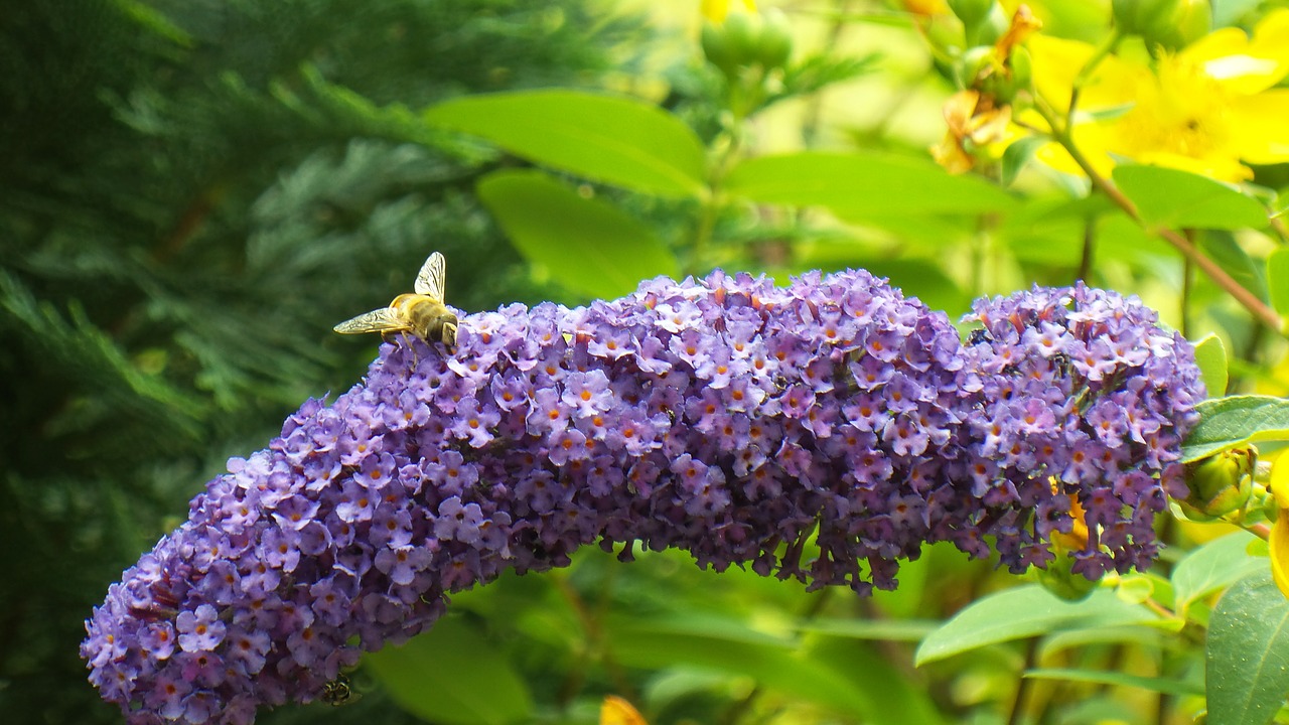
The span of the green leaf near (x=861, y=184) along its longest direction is 5.5 cm.
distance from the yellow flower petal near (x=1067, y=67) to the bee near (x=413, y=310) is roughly 13.4 cm
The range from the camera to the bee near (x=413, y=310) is 26.5 cm.
